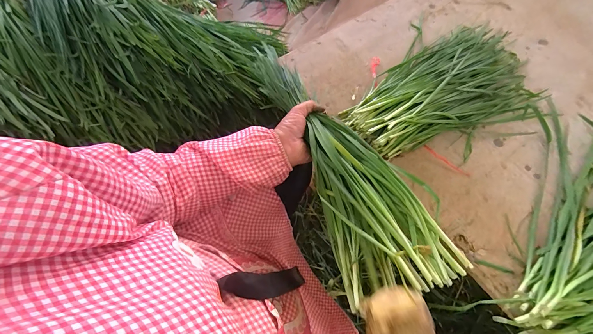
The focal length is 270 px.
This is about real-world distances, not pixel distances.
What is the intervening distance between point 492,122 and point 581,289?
29.8 cm

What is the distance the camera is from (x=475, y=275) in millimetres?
404

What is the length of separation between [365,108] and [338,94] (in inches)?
4.07

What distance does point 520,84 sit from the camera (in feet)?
1.816

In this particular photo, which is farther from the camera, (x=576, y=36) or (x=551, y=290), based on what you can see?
(x=576, y=36)

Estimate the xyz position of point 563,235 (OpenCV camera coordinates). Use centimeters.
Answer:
(40.6, 10.5, 40.8)

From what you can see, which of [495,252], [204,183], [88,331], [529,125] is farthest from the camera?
[529,125]

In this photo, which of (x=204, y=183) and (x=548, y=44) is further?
(x=548, y=44)

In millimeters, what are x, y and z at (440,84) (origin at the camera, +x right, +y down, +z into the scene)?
(256, -147, 477)

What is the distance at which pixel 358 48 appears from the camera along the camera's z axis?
23.97 inches

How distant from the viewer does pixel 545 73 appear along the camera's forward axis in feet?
1.888

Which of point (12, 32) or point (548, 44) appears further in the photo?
point (548, 44)

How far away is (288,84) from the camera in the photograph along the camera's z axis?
0.455m

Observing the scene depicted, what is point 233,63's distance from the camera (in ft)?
2.330

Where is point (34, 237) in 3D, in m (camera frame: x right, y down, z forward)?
(-0.141, 0.038, 0.145)

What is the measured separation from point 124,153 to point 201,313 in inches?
8.55

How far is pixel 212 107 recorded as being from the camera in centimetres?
69.0

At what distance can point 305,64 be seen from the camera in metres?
0.599

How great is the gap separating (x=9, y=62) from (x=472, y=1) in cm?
99.8

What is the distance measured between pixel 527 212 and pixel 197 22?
2.858 feet

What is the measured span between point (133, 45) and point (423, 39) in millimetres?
620

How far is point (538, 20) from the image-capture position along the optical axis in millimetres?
638

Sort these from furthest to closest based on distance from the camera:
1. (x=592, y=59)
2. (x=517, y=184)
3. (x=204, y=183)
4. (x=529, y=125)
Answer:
(x=592, y=59), (x=529, y=125), (x=517, y=184), (x=204, y=183)
